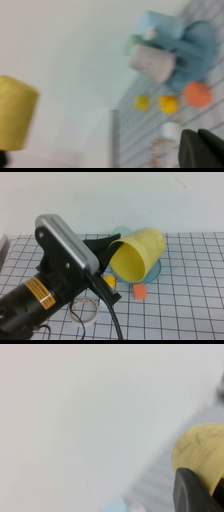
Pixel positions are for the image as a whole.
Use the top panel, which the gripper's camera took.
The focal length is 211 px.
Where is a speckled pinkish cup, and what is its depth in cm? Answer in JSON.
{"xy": [152, 63], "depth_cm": 43.2}
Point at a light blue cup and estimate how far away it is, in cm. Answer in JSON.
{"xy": [159, 24], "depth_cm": 41.0}
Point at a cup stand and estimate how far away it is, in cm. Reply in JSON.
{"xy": [197, 52], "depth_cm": 40.8}
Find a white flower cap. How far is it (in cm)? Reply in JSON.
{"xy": [150, 31], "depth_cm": 40.0}
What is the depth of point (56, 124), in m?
1.123
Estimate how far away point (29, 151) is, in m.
1.494
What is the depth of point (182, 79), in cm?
44.7
